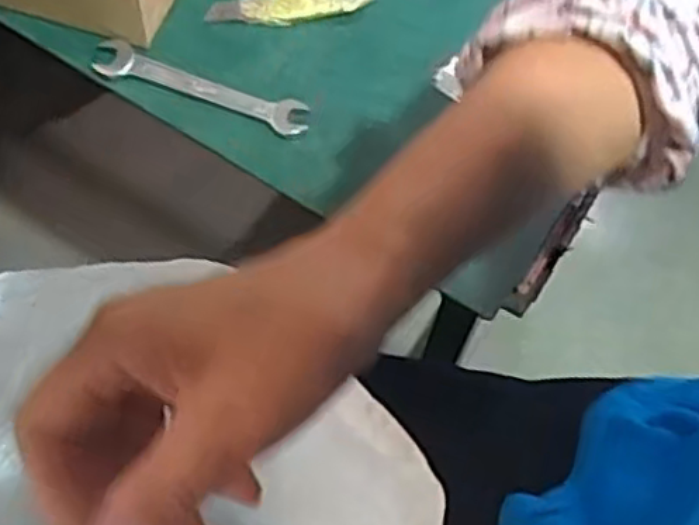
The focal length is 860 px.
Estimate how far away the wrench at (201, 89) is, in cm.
52.5
